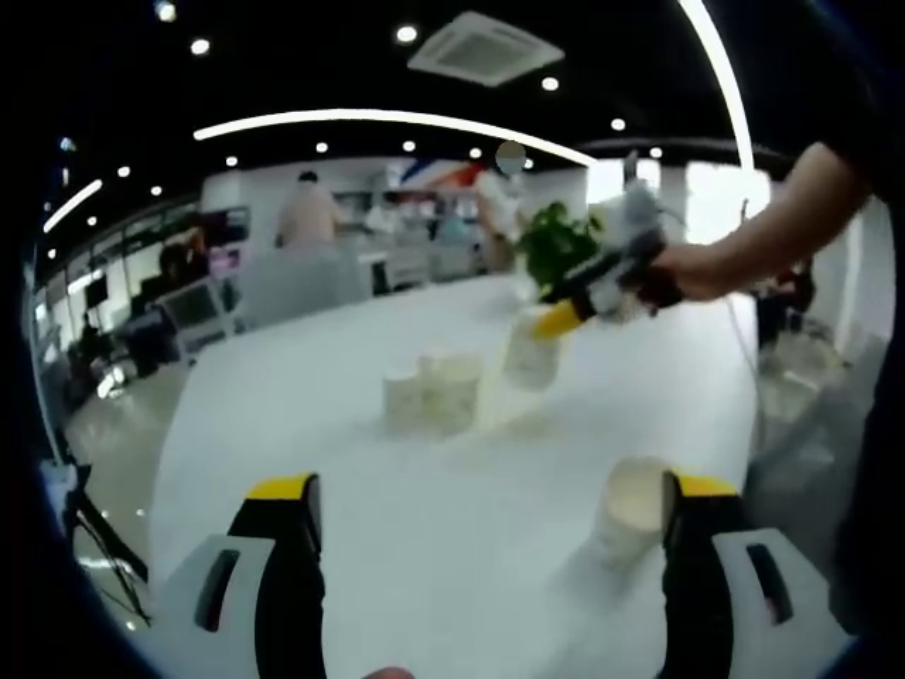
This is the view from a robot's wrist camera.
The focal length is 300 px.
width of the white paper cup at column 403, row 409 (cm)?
approx. 5.0 cm
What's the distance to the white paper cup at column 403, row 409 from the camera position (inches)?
approx. 14.6 in
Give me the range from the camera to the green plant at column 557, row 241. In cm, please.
approx. 74.1 cm
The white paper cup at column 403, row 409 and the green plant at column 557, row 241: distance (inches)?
approx. 23.3 in
